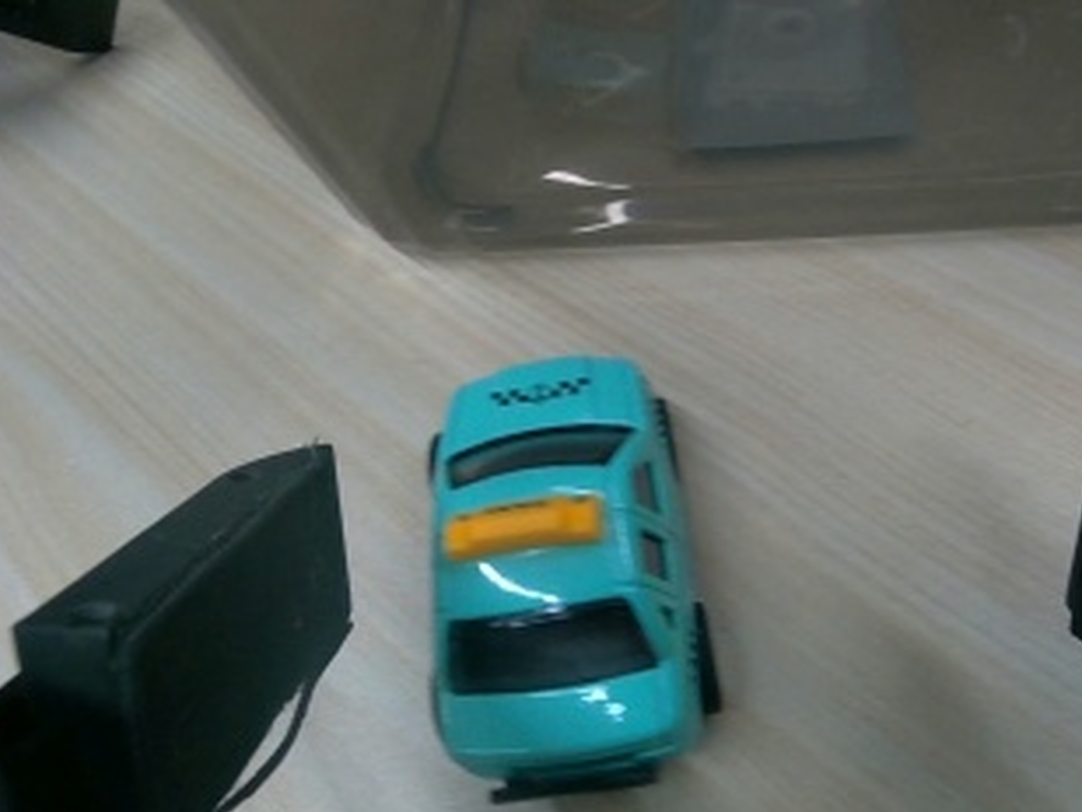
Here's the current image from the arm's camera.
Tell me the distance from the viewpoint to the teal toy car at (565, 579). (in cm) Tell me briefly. The z-distance from the camera to the teal toy car at (565, 579) is 9.9 cm.
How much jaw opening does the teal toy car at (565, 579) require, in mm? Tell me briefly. The teal toy car at (565, 579) has a width of 36 mm.
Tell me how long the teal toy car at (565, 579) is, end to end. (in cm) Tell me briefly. The maximum extent of the teal toy car at (565, 579) is roughly 6.4 cm.
